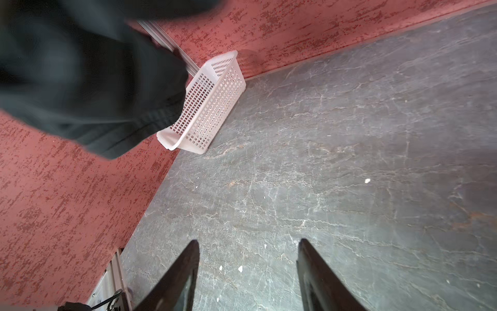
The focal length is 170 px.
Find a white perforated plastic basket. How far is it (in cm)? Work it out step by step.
Location: (216, 86)
Edges: (178, 147), (236, 58)
Span in pixels = √((236 - 178)² + (147 - 58)²) = 106 px
Actual span ≈ 30.1 cm
Distance = focal length · actual span / span in pixels = 170 · 30.1 / 106 = 48.3 cm
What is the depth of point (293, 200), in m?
0.302
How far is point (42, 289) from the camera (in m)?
0.543
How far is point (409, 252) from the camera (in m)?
0.188
